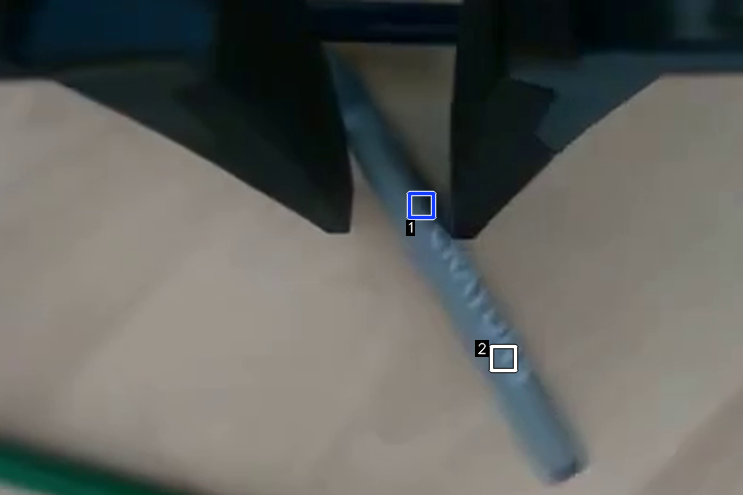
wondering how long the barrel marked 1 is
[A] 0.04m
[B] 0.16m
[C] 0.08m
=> C
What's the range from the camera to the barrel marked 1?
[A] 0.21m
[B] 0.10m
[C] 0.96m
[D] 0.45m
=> B
